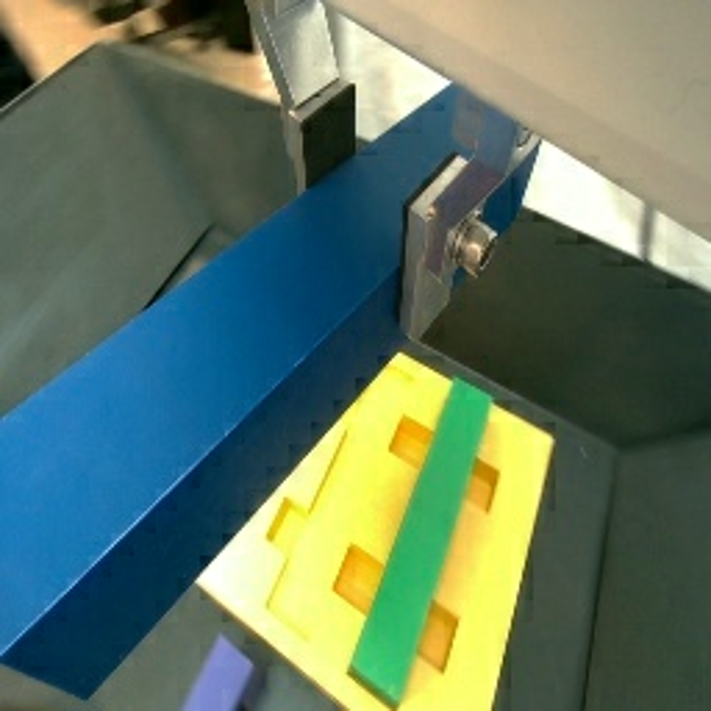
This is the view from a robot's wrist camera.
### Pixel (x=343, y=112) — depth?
The range from the camera to pixel (x=343, y=112) is 5.8 inches.

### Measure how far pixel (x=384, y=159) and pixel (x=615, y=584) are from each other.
From pixel (x=384, y=159) to pixel (x=615, y=584) it is 14.6 inches.

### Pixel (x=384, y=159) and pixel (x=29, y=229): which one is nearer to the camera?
Pixel (x=384, y=159) and pixel (x=29, y=229) differ in depth, and the closer of them is pixel (x=384, y=159).

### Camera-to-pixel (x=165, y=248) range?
Along the camera's viewing axis, pixel (x=165, y=248) is 21.5 inches out.

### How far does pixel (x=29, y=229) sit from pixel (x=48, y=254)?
Pixel (x=48, y=254) and pixel (x=29, y=229) sit about 1.0 inches from each other.

